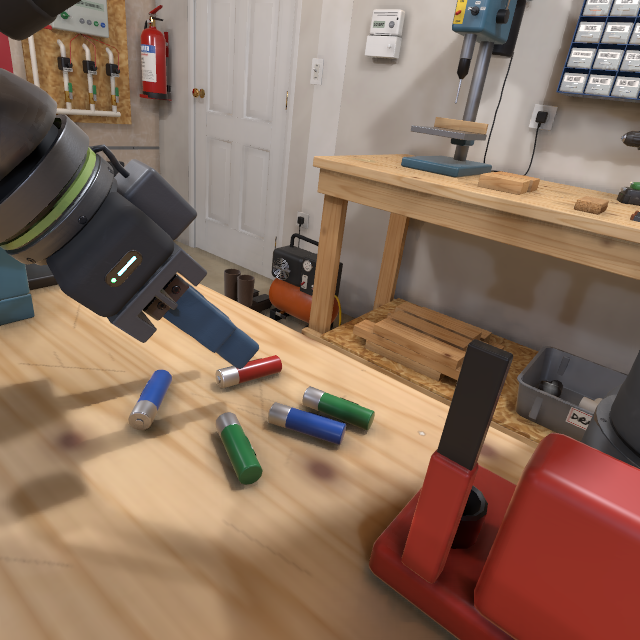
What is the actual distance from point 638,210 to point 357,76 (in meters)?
1.394

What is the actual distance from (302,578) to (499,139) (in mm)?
2020

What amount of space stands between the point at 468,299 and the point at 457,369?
0.636 metres

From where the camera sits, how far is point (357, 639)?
0.618 ft

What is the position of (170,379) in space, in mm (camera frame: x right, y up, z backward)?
(-103, -41, -321)

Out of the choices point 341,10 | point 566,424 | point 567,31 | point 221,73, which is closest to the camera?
point 566,424

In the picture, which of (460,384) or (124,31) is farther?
(124,31)

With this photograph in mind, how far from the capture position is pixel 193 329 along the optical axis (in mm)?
265

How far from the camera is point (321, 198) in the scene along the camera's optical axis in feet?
8.282

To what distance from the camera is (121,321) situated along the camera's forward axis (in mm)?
211

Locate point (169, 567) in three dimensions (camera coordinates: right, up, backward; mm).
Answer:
(-67, -110, -206)

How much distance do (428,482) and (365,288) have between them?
235.0 centimetres

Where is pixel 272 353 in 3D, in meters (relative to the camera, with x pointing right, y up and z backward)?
(-0.039, -0.028, -0.384)

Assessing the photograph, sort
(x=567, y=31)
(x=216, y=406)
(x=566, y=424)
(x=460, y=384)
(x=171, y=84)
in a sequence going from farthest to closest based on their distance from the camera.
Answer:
(x=171, y=84) → (x=567, y=31) → (x=566, y=424) → (x=216, y=406) → (x=460, y=384)

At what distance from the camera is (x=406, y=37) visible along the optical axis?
2006 mm

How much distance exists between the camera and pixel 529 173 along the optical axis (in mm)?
1852

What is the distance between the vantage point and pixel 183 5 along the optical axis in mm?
2770

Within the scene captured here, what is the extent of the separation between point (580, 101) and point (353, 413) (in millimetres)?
1864

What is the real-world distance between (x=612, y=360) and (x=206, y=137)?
2.581m

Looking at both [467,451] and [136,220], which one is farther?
[136,220]

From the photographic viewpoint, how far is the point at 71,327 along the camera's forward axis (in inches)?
15.11

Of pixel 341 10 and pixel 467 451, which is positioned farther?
pixel 341 10

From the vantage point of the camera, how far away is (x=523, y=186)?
1.376 metres
